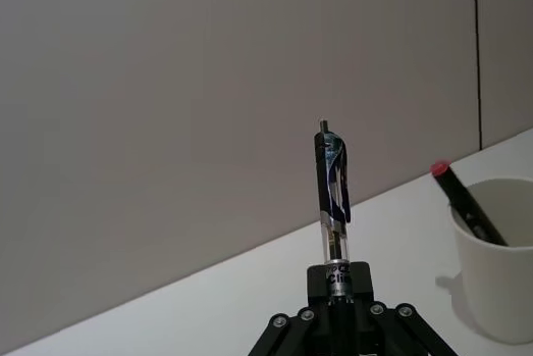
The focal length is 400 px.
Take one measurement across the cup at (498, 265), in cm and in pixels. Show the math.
Actual size ≈ 12.6 cm
Endpoints: (480, 326), (525, 179)
Apparent size = √((525 - 480)² + (326 - 179)²) = 154 px
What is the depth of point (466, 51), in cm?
51.4
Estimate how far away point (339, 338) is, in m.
0.15
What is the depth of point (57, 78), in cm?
34.1
